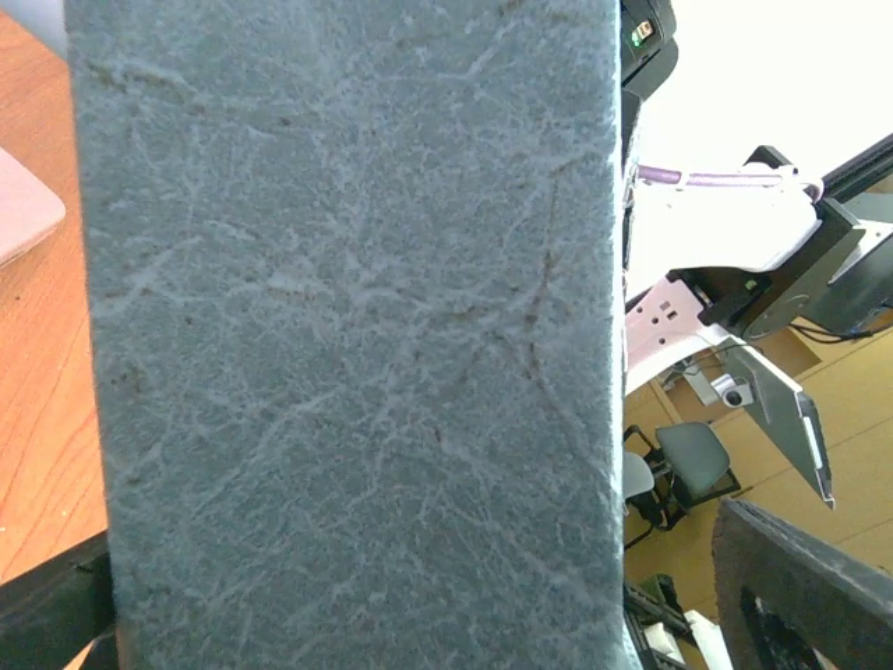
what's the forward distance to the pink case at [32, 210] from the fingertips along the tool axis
27.6 centimetres.
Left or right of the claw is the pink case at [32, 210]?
Left.
